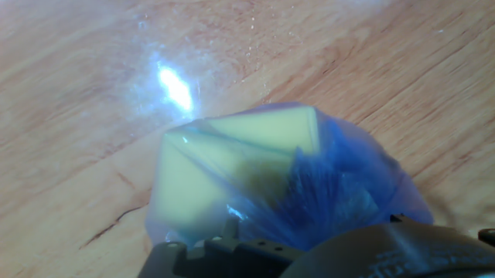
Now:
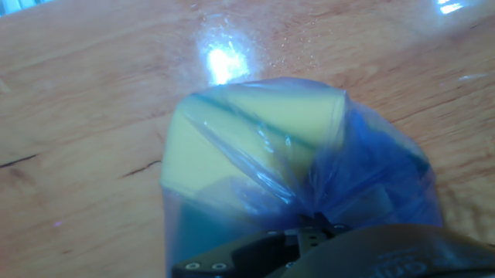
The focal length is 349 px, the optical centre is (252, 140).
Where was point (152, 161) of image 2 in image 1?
[122, 212]
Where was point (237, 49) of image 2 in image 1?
[198, 44]
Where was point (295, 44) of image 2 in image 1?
[266, 23]
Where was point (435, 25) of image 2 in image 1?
out of view
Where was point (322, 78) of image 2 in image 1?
[308, 57]
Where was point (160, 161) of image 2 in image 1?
[131, 209]
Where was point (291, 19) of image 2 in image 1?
out of view
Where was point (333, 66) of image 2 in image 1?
[318, 39]
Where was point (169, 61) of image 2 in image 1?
[113, 78]
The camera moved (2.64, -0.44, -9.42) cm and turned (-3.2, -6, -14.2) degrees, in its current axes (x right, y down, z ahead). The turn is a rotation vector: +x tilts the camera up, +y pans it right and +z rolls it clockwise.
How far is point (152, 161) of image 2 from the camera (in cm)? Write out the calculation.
Match in image 1: (122, 212)
Lens distortion: small
With the camera's turn undone = (122, 212) rotated by (3.2, 6, 14.2) degrees = (152, 162)
Disparity in y = 162 - 161 = 1 px, too small to triangulate
Depth by eye ≈ 43.3 cm
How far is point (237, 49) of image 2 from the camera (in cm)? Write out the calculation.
Match in image 1: (198, 44)
Lens distortion: small
With the camera's turn undone = (198, 44) rotated by (3.2, 6, 14.2) degrees = (262, 18)
Disparity in y = 18 - 49 = -31 px
Pixels from centre = 18 - 140 = -122 px
Depth = (focal length · move down - pixels from centre · move ahead) / disparity = (349 · (-0.44) - (-122) · (-9.42)) / (-31) = (-153.56 - 1149.24) / (-31) = -1302.8 / (-31) = 42.0 cm
